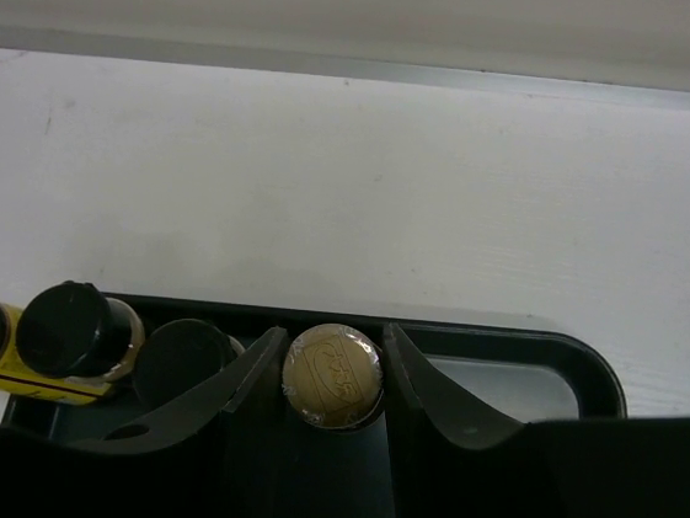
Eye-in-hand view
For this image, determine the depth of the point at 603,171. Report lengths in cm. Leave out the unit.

32.2

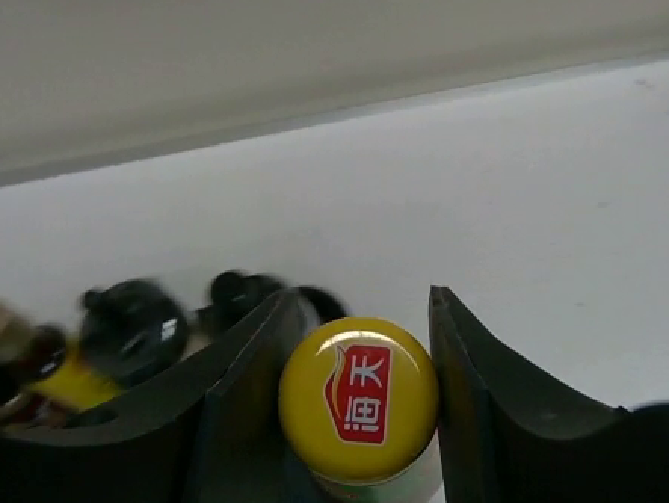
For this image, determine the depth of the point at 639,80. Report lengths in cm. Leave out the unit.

51.3

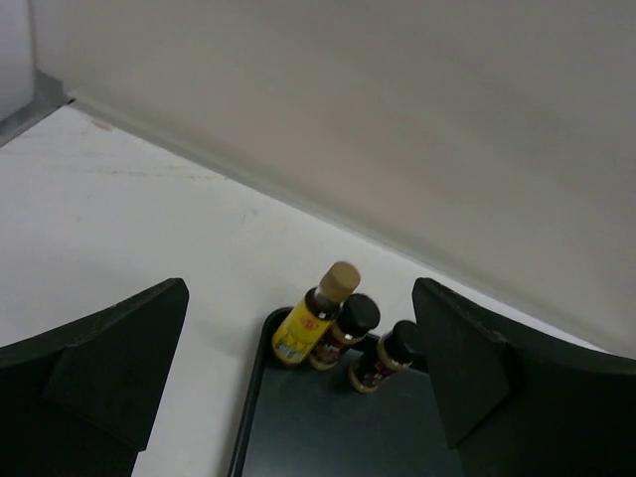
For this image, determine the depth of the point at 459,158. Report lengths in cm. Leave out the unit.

51.6

